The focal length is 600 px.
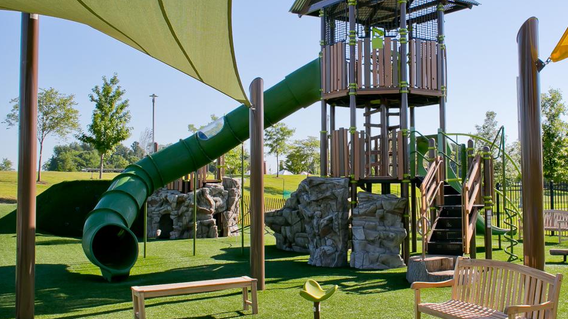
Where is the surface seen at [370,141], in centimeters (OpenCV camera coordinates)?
(192, -39, 1305)

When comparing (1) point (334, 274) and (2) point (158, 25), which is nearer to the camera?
(2) point (158, 25)

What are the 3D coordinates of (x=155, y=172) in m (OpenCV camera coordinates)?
(-3.04, 0.29, 15.07)

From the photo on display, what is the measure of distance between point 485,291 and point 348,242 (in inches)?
295

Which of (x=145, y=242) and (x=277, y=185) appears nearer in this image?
(x=145, y=242)

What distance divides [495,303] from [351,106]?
8.12 meters

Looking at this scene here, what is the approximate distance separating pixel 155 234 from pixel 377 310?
13.1m

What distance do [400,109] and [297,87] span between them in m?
3.30

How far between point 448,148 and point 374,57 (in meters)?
2.63

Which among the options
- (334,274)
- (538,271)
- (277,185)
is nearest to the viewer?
(538,271)

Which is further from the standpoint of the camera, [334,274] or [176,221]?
[176,221]

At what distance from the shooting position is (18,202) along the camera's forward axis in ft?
24.8

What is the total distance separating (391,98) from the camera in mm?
13807

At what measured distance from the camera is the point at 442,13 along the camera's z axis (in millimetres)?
13626

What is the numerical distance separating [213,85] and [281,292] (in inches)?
146

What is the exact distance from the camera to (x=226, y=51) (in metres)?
5.66

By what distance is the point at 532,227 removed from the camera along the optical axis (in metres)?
5.48

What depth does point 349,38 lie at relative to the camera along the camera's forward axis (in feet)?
43.3

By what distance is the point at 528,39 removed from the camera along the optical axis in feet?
18.4

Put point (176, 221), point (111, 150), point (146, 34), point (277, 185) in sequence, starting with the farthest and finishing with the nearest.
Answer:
point (277, 185) → point (111, 150) → point (176, 221) → point (146, 34)

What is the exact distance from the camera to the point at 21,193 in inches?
295

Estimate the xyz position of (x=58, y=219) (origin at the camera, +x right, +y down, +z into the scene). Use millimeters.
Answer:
(-7290, 1940, 21001)

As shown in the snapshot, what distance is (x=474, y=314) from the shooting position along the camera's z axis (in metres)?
5.40
